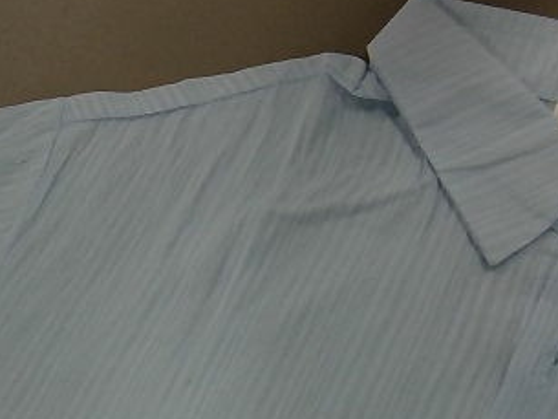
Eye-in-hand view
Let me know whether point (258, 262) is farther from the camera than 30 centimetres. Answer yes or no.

yes

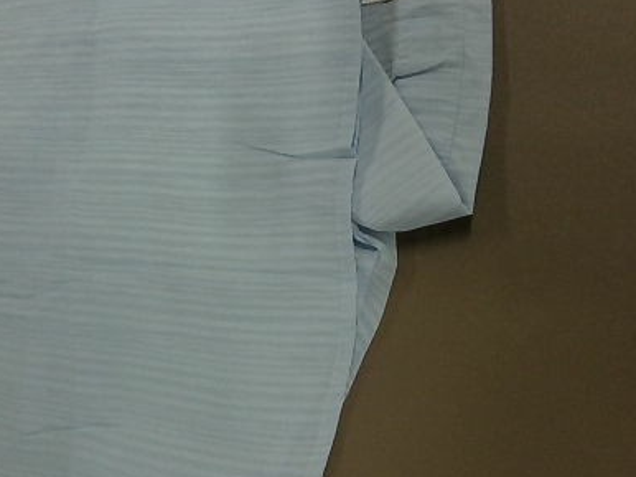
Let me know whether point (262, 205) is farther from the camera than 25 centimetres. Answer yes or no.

yes

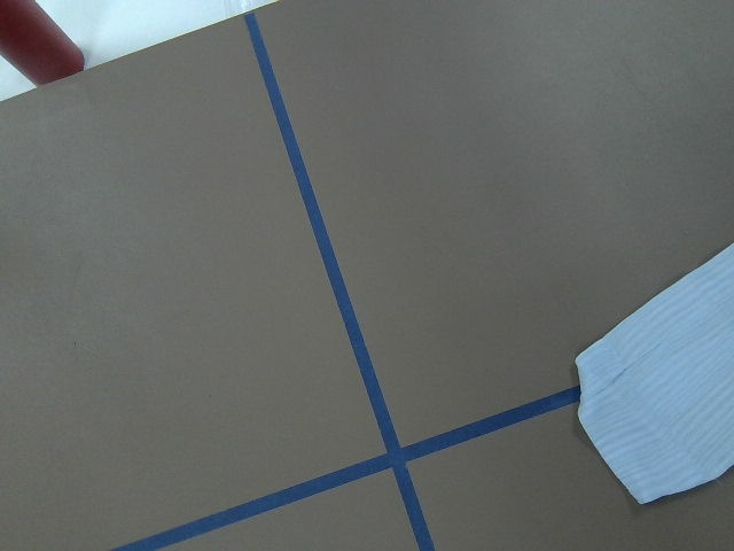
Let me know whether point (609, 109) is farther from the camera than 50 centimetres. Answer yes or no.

no

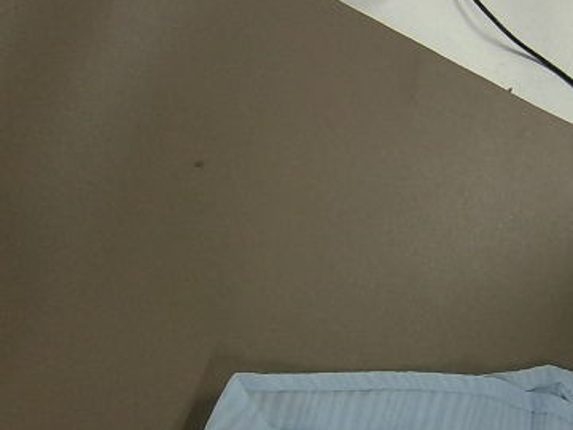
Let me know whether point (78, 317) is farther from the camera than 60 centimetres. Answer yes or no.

no

